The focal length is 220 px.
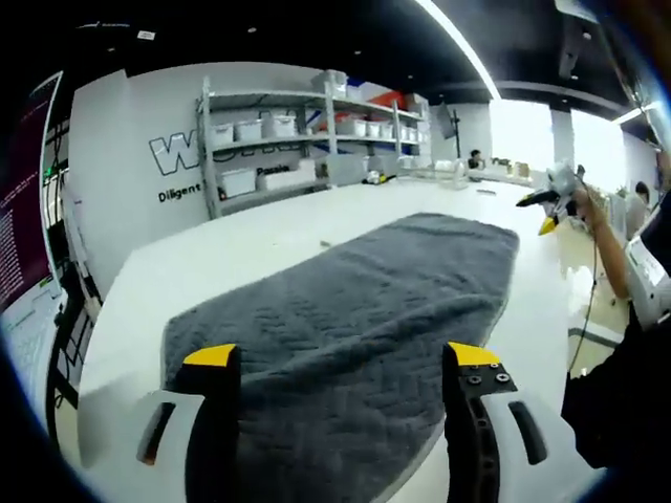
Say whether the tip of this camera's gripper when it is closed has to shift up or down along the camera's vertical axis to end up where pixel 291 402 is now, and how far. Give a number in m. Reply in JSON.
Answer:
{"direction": "down", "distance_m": 0.077}

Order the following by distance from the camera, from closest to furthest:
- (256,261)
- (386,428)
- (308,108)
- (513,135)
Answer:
(386,428) → (256,261) → (308,108) → (513,135)

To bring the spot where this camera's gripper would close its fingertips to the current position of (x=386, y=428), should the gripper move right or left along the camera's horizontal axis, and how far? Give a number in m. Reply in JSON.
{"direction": "right", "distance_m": 0.037}

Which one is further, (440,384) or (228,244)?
(228,244)

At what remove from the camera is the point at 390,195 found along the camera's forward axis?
1.008m

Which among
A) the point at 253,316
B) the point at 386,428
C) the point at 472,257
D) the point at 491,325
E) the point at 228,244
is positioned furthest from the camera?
the point at 228,244

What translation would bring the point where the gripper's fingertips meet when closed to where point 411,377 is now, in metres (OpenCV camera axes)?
(0.065, 0.062, 0.042)

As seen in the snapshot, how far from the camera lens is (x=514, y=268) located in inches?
12.17

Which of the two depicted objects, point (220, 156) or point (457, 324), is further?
point (220, 156)

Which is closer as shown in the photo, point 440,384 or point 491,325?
point 440,384

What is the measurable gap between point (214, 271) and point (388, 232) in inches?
15.66

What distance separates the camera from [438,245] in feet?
1.371

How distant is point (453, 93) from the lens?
419.7cm

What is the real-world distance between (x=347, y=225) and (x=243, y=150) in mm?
2459

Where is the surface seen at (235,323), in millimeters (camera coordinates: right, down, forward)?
(-134, 93, 252)

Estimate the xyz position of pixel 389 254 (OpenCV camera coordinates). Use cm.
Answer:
(9.0, 0.7, 40.1)

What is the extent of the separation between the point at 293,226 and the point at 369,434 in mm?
594

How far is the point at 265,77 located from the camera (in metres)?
2.257

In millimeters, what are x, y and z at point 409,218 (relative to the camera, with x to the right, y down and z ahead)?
(194, -89, 599)

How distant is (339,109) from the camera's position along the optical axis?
303.5 centimetres

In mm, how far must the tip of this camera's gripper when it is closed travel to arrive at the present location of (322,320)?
133

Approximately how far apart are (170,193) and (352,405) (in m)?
2.690

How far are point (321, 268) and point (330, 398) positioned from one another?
0.238m

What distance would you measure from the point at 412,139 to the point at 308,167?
2.460 meters

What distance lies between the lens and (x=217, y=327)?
24.4cm

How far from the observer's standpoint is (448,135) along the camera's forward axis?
2050 millimetres

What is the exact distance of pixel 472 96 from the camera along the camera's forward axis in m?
4.013
